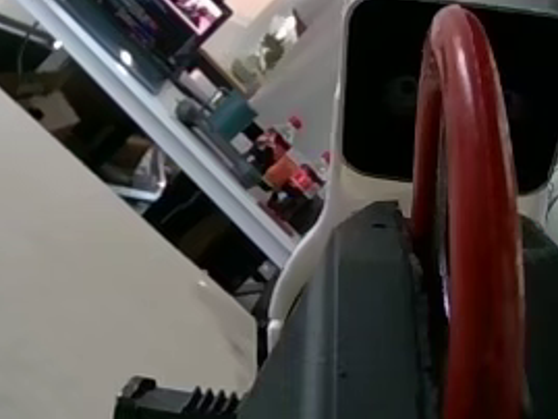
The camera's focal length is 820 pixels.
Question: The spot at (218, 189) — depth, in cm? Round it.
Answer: 134 centimetres

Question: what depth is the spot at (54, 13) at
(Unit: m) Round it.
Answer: 1.36 metres

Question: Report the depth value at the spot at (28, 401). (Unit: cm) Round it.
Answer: 33 centimetres

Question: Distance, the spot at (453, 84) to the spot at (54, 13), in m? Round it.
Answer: 1.38 metres

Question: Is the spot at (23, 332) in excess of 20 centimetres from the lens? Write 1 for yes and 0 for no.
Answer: 1

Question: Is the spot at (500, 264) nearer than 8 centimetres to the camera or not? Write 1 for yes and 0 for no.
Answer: 1

